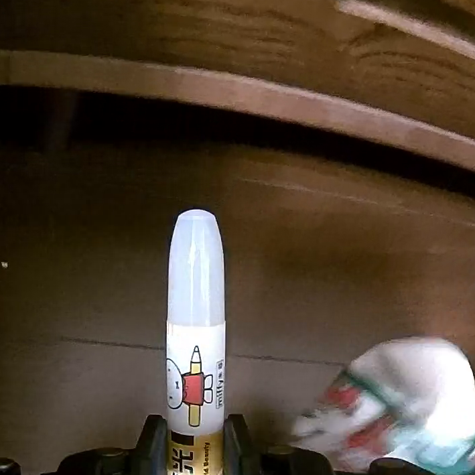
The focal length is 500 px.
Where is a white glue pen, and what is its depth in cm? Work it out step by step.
Position in the image: (197, 277)
Edge pixels: (167, 388), (224, 388)
Size in the image = 224 - 167 = 57 px
Actual size ≈ 1.4 cm
Depth = focal length × actual size / size in the image = 500 × 1.4 / 57 = 12.3 cm
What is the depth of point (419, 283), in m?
0.386
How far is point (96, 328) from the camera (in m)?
0.334
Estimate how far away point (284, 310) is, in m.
0.363
